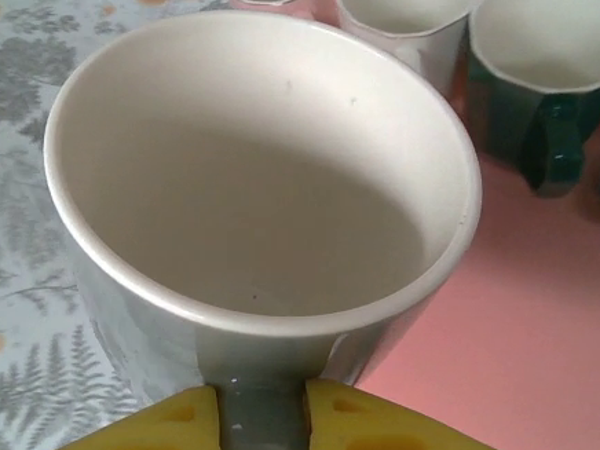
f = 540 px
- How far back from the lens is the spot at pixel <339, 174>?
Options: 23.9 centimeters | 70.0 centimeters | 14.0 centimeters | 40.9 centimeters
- 14.0 centimeters
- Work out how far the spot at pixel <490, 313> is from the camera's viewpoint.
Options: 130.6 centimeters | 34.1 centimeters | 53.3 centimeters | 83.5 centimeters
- 34.1 centimeters
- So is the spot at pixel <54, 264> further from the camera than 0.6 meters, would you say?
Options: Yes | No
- No
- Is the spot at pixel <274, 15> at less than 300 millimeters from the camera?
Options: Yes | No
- Yes
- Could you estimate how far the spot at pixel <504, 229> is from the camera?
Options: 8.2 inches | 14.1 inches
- 14.1 inches
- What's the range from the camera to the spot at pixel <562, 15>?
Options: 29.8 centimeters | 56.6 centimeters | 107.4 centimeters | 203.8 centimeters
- 29.8 centimeters
